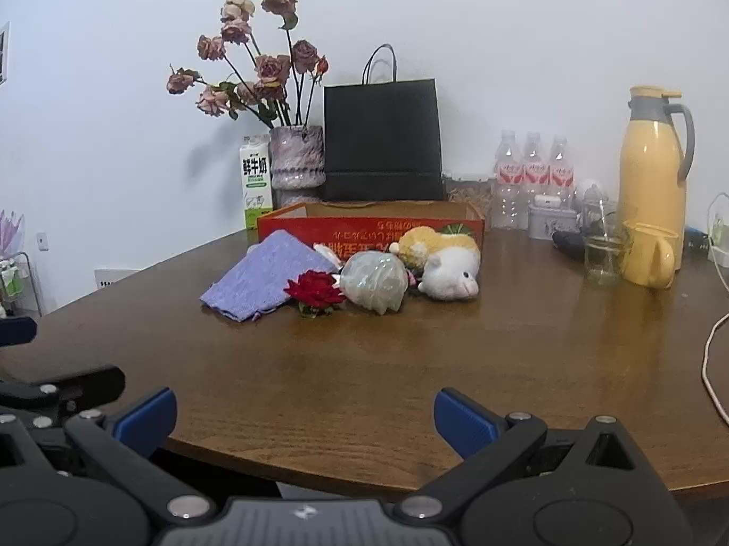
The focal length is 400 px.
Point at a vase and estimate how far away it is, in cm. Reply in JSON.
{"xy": [299, 175], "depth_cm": 86.2}
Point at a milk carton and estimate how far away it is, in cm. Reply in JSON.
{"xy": [254, 156], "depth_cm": 91.3}
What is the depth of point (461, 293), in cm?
39.3
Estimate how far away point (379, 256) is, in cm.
37.9
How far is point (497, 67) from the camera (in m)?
0.713
